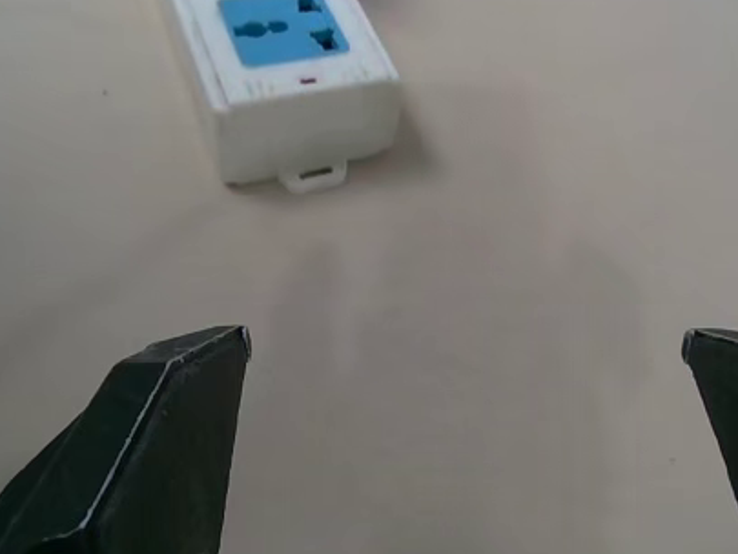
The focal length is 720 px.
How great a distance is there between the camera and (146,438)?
6.8 centimetres

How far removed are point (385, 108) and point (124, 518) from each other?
182mm

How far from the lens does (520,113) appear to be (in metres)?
0.27

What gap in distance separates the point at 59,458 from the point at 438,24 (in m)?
0.27

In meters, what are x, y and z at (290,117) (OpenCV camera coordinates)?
(-0.023, -0.047, 0.214)

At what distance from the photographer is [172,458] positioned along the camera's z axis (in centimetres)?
7.3

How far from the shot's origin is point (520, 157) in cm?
25.9

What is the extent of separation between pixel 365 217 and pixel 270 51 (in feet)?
0.19

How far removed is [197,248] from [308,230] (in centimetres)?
3.5

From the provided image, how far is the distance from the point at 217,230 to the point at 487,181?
0.09 metres

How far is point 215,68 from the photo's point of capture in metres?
0.21

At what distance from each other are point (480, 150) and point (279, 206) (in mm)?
76

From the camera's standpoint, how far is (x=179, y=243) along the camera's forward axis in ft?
0.72

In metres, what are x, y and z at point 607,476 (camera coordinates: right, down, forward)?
(0.063, 0.053, 0.187)

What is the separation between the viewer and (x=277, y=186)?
23.6 centimetres

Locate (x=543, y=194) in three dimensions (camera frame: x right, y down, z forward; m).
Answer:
(0.061, -0.029, 0.250)

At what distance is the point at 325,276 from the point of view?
0.22 meters

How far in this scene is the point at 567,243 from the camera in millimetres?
239
